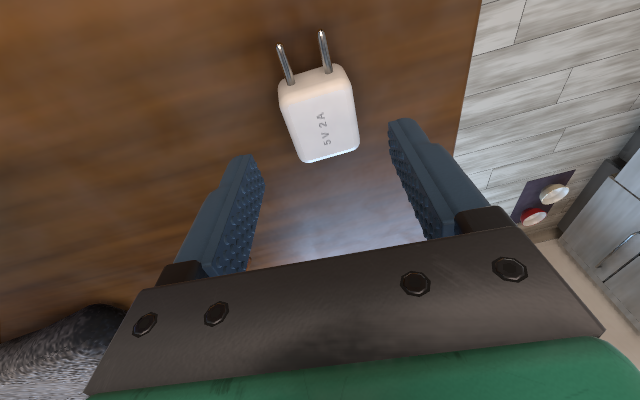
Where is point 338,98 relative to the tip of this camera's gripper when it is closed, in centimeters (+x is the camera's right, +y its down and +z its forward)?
(0.8, -2.9, 1.0)

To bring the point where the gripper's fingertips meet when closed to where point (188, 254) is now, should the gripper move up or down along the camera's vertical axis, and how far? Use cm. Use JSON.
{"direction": "down", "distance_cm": 3.4}

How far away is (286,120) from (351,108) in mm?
33

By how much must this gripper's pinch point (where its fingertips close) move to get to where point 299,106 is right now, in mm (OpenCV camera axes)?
(-11, -25, 10)

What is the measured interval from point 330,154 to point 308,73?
0.04 meters

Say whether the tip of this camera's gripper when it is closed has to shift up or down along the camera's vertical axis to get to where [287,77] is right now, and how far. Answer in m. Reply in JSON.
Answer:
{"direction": "up", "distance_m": 0.038}

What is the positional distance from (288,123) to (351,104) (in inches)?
1.27

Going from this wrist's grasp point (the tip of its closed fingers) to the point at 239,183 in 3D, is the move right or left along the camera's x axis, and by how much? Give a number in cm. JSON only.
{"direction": "left", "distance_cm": 3.0}

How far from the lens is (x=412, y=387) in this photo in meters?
0.03

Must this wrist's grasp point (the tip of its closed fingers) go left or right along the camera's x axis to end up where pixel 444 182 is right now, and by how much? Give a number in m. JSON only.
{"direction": "right", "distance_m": 0.032}

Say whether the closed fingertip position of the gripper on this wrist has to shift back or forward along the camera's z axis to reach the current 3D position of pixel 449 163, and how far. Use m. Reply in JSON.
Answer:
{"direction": "back", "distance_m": 0.041}

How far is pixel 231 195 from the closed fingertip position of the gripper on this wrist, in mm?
44

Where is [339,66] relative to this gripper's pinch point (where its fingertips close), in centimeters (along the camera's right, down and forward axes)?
(0.9, -4.7, 1.7)

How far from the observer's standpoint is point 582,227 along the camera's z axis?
1.61m

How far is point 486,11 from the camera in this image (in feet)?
2.77

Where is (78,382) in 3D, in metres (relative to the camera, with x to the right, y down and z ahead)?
(-0.268, 0.202, 0.303)

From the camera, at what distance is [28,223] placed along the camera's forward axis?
18.8 cm

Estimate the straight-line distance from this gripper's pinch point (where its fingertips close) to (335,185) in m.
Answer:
0.09

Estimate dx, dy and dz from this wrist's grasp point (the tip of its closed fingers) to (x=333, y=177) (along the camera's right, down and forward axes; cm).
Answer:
(0.9, 0.3, 8.0)

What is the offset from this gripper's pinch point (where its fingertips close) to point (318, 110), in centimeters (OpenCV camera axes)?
(-0.2, -2.4, 1.3)
